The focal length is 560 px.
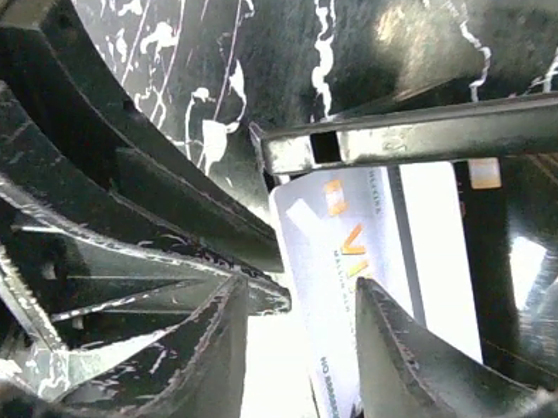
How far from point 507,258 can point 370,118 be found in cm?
9.5

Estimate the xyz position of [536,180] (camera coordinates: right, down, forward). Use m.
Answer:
(0.080, -0.009, 0.169)

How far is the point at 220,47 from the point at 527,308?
15.0cm

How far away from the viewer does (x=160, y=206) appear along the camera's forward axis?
192 millimetres

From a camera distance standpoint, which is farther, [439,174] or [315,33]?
[315,33]

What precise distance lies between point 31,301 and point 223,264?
5.8cm

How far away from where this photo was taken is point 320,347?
174 mm

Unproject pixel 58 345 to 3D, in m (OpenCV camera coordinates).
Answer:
(-0.073, 0.045, 0.187)

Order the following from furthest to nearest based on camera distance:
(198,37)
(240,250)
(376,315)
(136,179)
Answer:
1. (198,37)
2. (240,250)
3. (136,179)
4. (376,315)

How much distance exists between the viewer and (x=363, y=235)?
184 millimetres

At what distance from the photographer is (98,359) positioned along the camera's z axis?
34.9cm

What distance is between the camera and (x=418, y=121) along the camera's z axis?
0.106 metres

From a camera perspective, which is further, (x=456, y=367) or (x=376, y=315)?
(x=376, y=315)

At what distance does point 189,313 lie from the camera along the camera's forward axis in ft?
0.652

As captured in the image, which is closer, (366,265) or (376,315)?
(376,315)

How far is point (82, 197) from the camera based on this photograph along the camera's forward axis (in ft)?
0.506

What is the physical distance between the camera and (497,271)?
0.183 meters

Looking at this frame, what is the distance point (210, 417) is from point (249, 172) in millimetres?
151

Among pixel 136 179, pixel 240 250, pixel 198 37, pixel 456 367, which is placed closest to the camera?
pixel 456 367

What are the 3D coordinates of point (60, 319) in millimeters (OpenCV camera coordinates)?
(-69, 35, 179)

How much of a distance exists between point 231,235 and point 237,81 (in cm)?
6.5

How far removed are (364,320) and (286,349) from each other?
129 millimetres

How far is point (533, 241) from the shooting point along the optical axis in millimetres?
174
